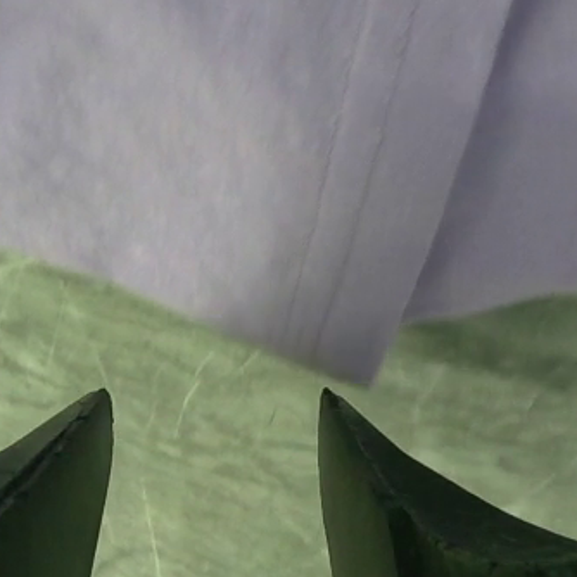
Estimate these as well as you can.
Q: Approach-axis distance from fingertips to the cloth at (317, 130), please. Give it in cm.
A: approximately 1.1 centimeters
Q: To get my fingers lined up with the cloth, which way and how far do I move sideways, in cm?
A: 1.8 centimeters right
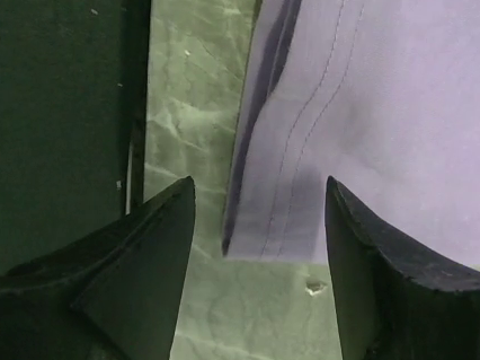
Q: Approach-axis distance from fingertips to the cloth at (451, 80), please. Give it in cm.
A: approximately 3.5 centimeters
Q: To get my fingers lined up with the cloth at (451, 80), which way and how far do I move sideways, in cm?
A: 6.8 centimeters right
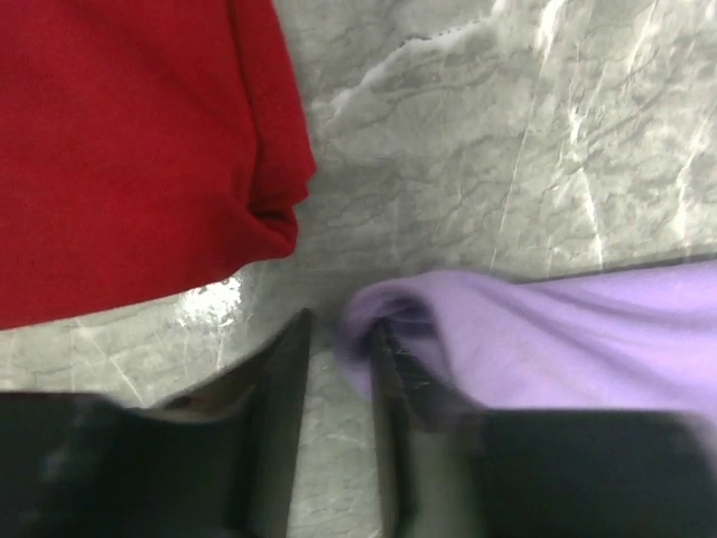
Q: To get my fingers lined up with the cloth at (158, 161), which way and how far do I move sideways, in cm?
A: 4.0 centimeters left
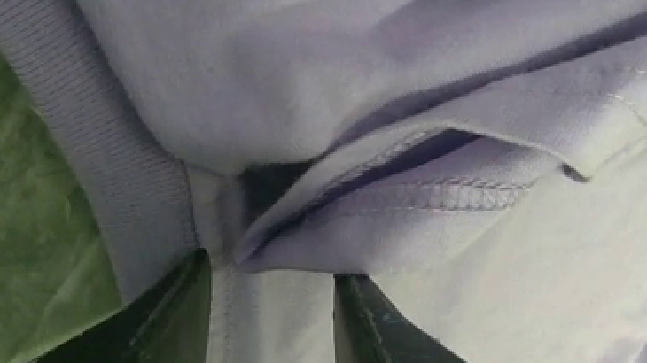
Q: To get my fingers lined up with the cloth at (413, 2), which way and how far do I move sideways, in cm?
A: 3.0 centimeters right
